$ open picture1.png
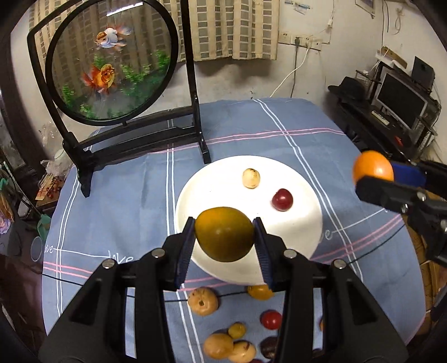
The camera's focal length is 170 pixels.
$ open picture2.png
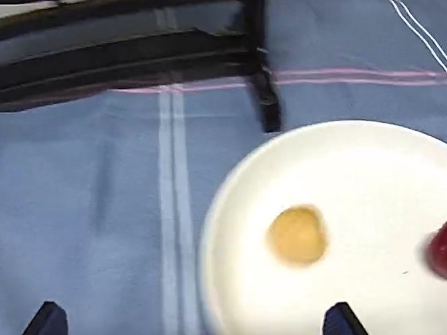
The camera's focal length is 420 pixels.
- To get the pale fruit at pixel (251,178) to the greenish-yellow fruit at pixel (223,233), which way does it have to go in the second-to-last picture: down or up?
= down
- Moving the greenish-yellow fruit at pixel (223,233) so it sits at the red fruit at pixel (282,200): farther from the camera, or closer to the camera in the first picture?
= farther
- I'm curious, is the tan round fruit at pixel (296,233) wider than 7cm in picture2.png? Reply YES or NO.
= NO.
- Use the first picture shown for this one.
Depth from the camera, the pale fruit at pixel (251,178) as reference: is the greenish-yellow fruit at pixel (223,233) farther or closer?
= closer
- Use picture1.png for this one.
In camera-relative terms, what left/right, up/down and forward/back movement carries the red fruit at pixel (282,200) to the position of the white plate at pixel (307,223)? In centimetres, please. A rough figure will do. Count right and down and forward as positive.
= (5, 4, -1)
